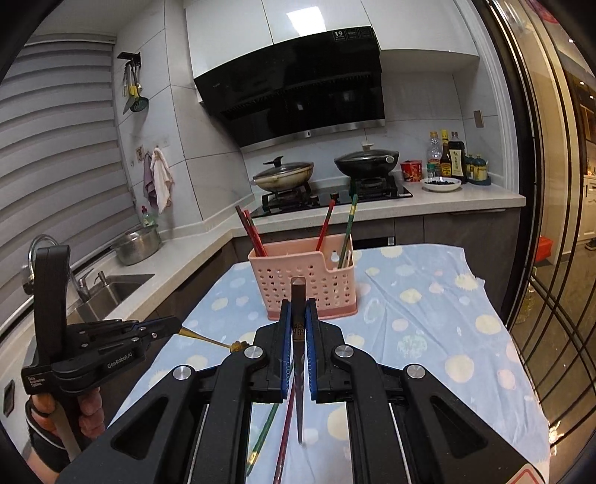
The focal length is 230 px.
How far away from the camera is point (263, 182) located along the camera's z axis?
3.515 feet

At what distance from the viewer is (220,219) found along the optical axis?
1126 millimetres

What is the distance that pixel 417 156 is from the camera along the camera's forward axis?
3.873ft

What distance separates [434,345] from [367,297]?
0.19m

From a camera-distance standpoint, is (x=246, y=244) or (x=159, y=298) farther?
(x=246, y=244)

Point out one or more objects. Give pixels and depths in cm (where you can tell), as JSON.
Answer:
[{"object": "spotted blue cloth", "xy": [428, 335], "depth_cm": 33.0}, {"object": "gold spoon", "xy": [208, 340]}, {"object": "brown chopstick", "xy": [298, 298], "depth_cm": 10.8}, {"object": "red chopstick", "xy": [285, 432], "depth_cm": 23.6}, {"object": "green chopstick", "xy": [262, 435], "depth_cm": 23.3}]

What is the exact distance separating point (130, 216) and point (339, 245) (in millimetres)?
1201

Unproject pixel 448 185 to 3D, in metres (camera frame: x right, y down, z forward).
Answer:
(0.637, -0.277, 0.812)

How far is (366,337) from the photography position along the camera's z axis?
369 mm

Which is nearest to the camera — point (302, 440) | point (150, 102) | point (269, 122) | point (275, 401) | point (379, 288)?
point (275, 401)

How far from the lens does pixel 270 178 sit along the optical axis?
3.412 feet

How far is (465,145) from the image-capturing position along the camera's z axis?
3.464 ft

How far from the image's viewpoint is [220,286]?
0.64 metres

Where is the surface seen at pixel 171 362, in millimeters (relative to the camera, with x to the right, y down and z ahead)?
(-264, 230, 383)

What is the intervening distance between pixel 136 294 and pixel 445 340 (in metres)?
0.78

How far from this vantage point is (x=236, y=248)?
1023 millimetres

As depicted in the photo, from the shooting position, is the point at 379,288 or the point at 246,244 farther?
the point at 246,244

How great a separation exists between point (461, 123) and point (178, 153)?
5.217 feet
